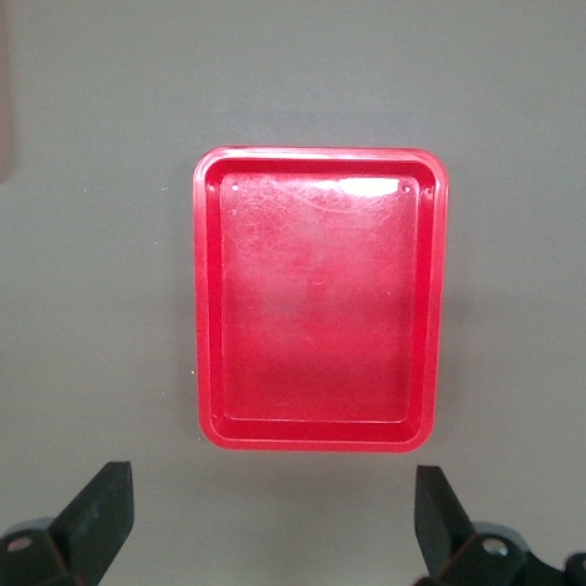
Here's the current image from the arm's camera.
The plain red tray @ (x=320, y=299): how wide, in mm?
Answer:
266
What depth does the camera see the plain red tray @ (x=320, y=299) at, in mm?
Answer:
545
